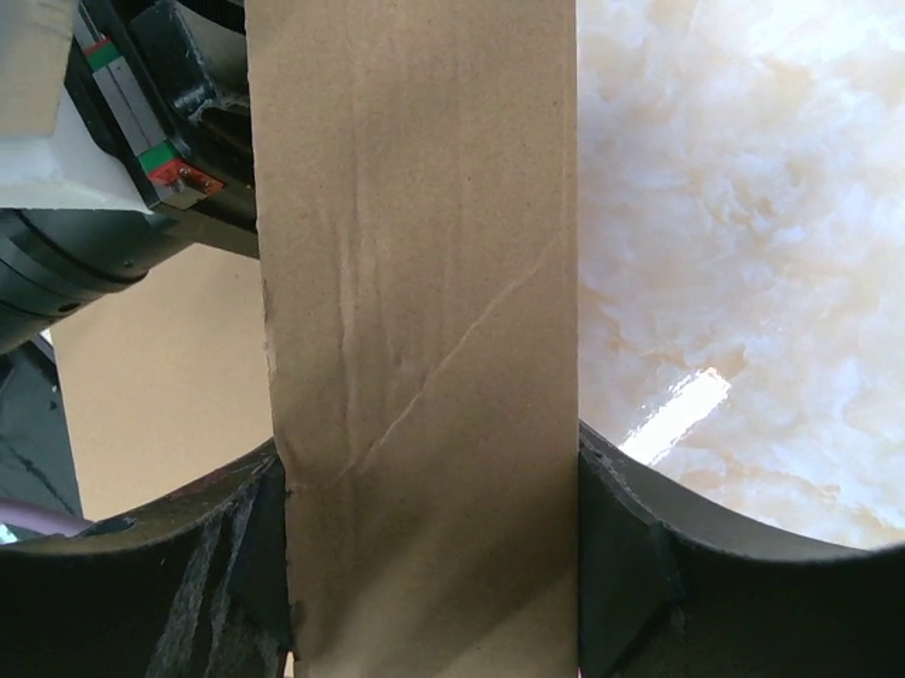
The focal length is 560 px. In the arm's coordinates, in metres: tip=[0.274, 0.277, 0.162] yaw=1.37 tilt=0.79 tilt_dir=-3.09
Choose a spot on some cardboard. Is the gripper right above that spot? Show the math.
Cardboard: pixel (413, 119)
Going straight down, the gripper lands at: (438, 418)
Gap right in the image ≈ 0.006 m (measured parallel to the ground, though from here the point appears left of the landing spot)
Gap up in the image ≈ 0.066 m
Image right, in the arm's axes = (cos(yaw), sin(yaw)) = (cos(1.37), sin(1.37)) = (0.199, 0.980)
Image up, in the arm's axes = (-sin(yaw), cos(yaw)) = (-0.980, 0.199)
Move = gap right × image right + gap up × image up = 0.006 × (0.199, 0.980) + 0.066 × (-0.980, 0.199) = (-0.063, 0.019) m
Target = tip + move = (0.274, 0.277) + (-0.063, 0.019) = (0.211, 0.296) m
Length of the move = √((-0.063)² + 0.019²) = 0.066 m
Lined up (within 0.02 m)? 0.066 ≥ 0.02, so no
